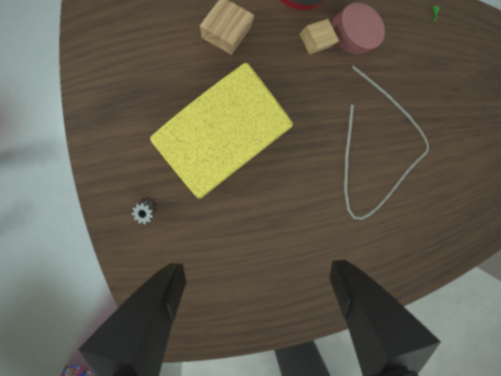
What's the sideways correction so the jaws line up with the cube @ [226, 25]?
0.027 meters to the left.
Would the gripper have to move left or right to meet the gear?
Left, that's it.
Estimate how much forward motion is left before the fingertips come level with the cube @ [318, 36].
About 0.154 meters, forward only.
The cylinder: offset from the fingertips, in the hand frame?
0.110 meters to the right, 0.163 meters up and 0.160 meters forward from the fingertips.
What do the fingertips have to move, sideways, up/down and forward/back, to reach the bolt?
Head 0.262 meters to the right, 0.229 meters up and 0.211 meters forward.
